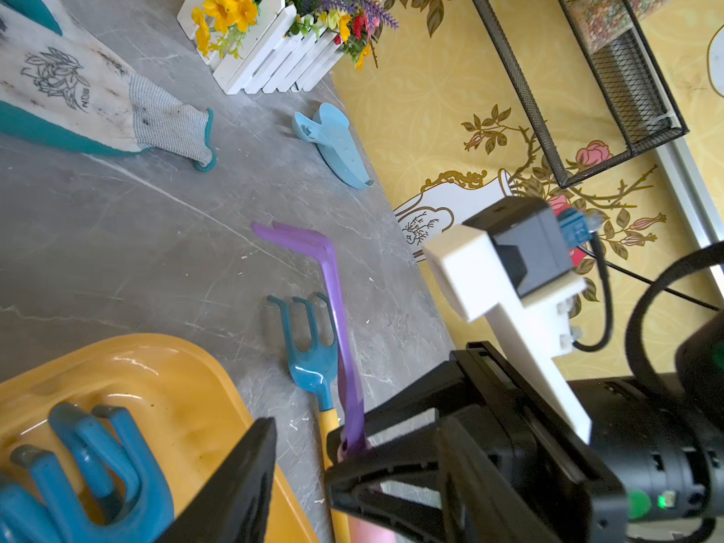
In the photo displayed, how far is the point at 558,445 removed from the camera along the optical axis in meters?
0.121

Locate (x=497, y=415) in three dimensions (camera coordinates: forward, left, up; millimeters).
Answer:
(133, -57, -57)

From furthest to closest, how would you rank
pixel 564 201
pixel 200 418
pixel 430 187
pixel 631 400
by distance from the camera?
pixel 430 187, pixel 564 201, pixel 200 418, pixel 631 400

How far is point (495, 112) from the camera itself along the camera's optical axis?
55.4cm

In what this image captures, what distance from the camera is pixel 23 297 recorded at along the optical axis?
0.536ft

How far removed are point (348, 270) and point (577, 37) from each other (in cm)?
40.3

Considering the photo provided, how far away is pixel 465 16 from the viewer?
0.539 metres

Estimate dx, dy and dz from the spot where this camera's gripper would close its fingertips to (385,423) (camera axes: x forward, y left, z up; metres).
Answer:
(0.061, -0.015, -0.024)

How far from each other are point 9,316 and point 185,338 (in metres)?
0.091

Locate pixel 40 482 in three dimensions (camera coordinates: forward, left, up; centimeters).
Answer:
(13.1, 14.2, -8.7)

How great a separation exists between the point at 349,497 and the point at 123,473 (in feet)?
0.394

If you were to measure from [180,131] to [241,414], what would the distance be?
231mm

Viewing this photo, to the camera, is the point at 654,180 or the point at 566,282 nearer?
the point at 566,282

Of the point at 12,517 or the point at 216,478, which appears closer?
the point at 216,478

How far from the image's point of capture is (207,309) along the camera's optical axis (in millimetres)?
244

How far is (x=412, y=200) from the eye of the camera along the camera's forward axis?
2.155 ft

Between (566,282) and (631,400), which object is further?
(631,400)

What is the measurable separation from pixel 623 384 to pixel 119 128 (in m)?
0.359

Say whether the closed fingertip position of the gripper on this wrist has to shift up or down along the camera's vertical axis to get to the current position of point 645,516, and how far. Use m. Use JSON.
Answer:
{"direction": "down", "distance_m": 0.042}

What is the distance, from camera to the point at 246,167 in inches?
13.13

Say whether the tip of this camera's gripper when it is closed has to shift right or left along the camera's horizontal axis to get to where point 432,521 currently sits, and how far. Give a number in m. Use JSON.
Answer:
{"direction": "right", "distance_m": 0.034}

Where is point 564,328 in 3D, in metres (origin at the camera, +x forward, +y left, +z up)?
(0.120, -0.078, -0.021)

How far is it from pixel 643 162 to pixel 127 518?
69.9 cm

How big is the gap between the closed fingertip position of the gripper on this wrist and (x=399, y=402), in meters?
0.069

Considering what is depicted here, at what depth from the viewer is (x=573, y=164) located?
20.46 inches

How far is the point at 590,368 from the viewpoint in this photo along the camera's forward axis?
1.915 ft

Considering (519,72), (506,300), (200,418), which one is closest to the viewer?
(506,300)
